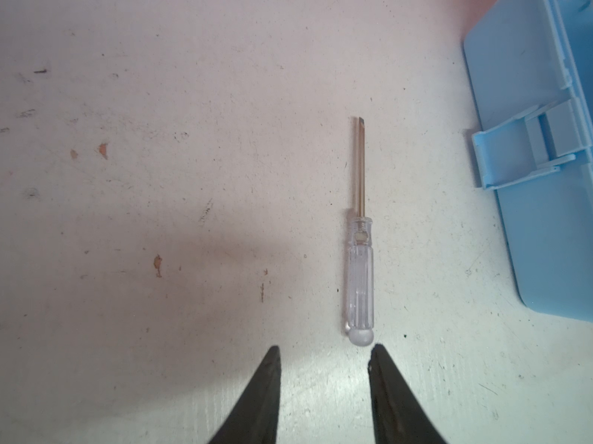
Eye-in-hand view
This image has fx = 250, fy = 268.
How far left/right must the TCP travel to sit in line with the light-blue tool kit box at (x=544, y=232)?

170 mm right

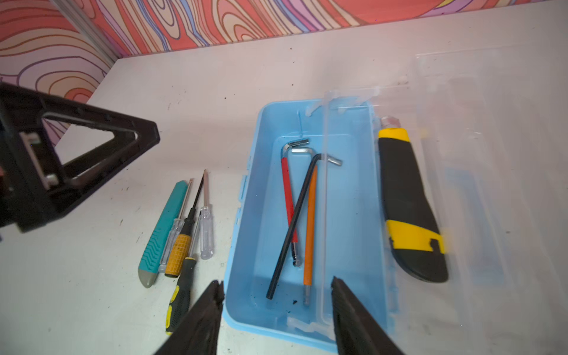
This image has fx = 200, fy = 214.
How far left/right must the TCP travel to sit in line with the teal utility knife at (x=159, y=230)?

176 mm left

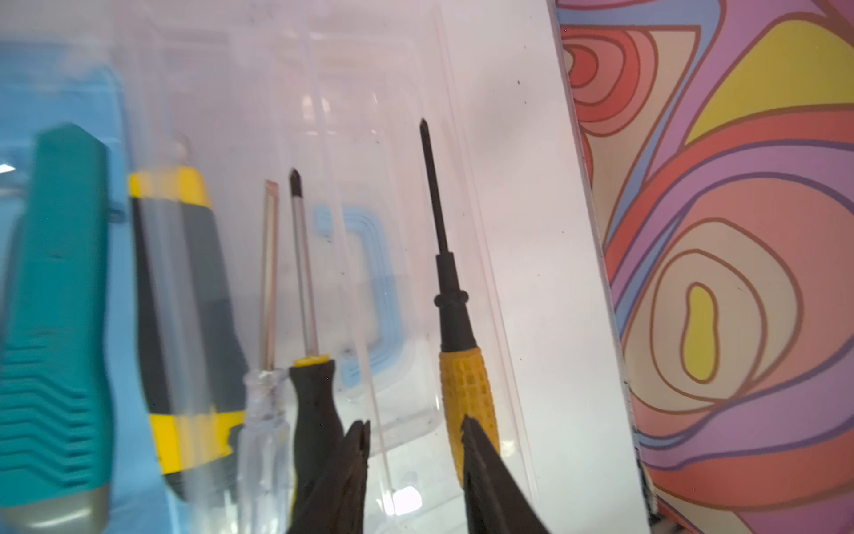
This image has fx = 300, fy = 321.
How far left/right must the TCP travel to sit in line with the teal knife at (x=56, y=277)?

144 mm left

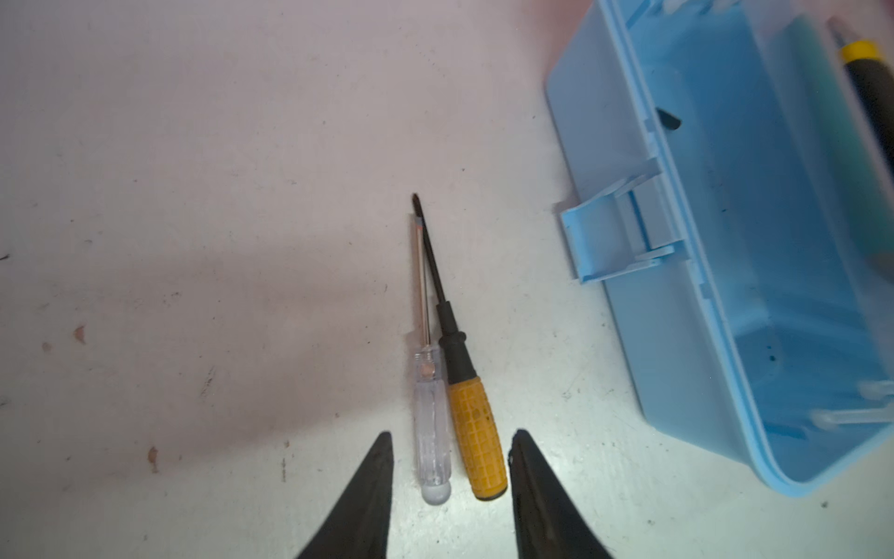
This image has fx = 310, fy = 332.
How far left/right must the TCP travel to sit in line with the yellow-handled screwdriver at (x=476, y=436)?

14 mm right

